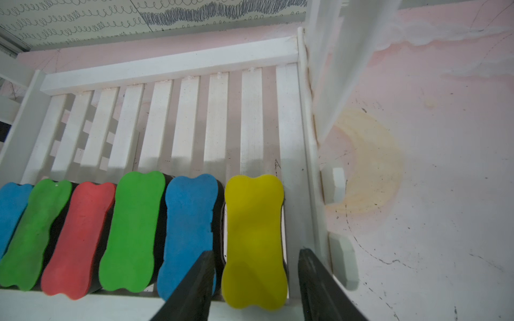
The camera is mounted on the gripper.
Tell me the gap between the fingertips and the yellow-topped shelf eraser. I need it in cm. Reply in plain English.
The gap between the jaw tips and the yellow-topped shelf eraser is about 1.3 centimetres.
